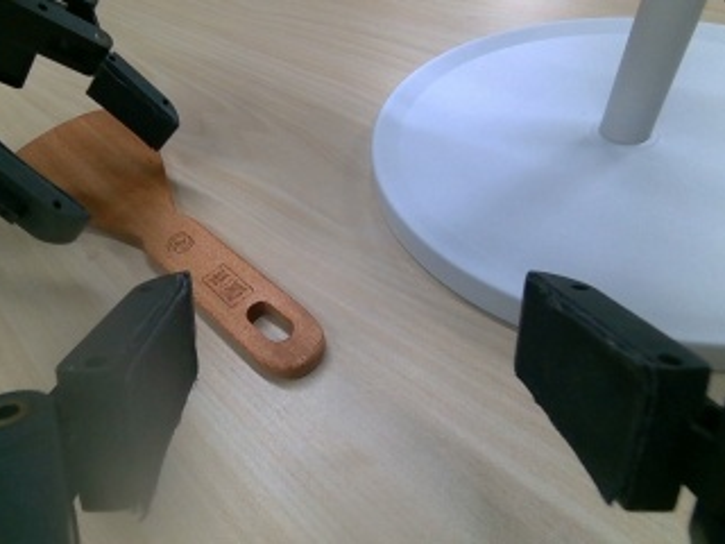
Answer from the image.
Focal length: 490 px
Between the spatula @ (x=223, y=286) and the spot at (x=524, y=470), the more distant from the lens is the spatula @ (x=223, y=286).
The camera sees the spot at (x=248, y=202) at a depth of 22 cm.
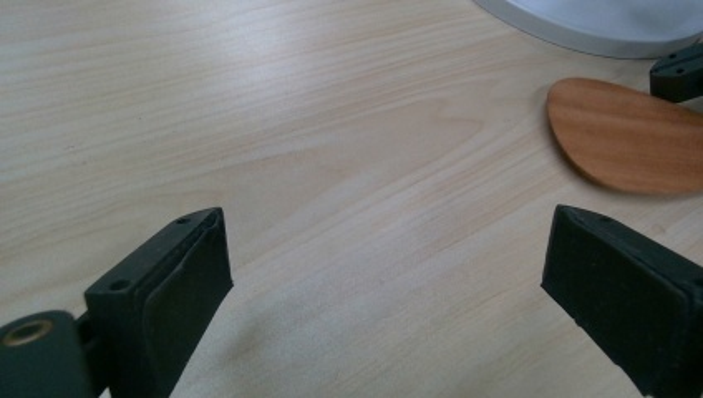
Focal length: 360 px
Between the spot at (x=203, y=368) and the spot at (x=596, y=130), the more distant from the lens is the spot at (x=596, y=130).
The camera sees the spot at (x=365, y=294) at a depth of 13 cm.
